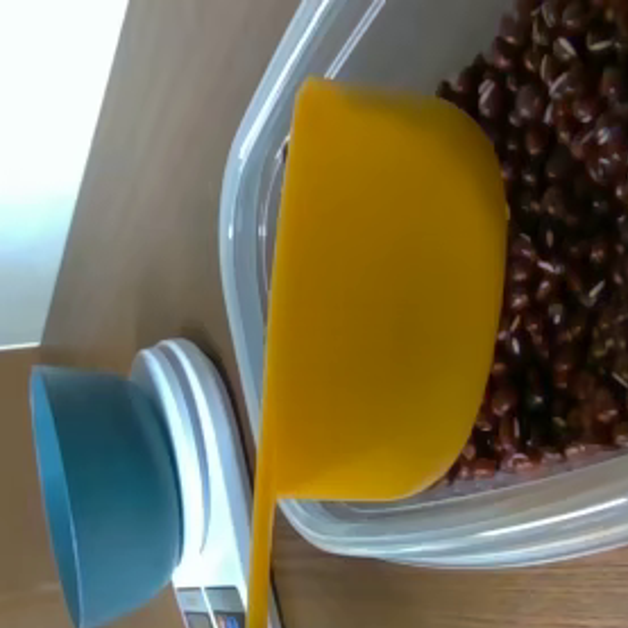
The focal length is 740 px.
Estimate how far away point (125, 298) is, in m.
0.665
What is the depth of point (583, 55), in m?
0.135
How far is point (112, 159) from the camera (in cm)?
65.8
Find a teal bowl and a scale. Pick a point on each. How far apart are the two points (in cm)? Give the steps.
Teal bowl: at (103, 443), depth ≈ 40.4 cm
Scale: at (173, 370), depth ≈ 44.2 cm
Difference in the image plane ≈ 5.4 cm
Depth difference = 44.2 − 40.4 = 3.8 cm
Straight-line distance = √(difference in the image plane² + depth difference²) = √(5.4² + 3.8²) = 6.6 cm
